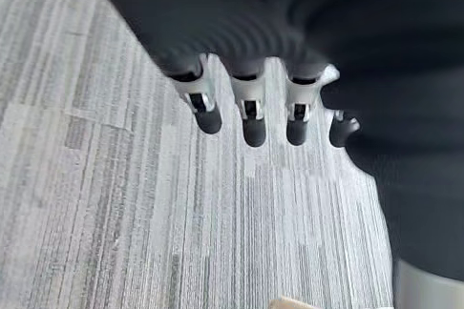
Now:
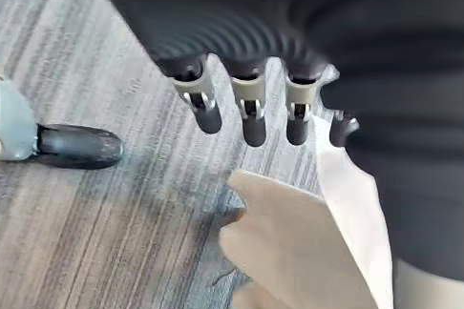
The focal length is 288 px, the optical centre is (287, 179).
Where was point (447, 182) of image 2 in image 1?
on the gripper
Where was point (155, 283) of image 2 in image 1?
out of view
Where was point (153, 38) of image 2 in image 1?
on the gripper
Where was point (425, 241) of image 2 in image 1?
on the gripper
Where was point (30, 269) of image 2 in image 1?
out of view
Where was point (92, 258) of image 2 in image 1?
out of view
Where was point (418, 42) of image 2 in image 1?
on the gripper
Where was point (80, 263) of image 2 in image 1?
out of view
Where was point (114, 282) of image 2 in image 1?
out of view
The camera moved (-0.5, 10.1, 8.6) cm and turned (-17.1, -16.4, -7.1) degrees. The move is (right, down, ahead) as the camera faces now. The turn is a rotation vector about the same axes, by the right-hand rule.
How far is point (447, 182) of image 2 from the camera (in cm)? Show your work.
Match in image 1: it moves with the camera, so can't triangulate
Depth ~ 5.6 cm
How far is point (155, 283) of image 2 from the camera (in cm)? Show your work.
Match in image 1: out of view, so can't triangulate
Depth ~ 56.9 cm
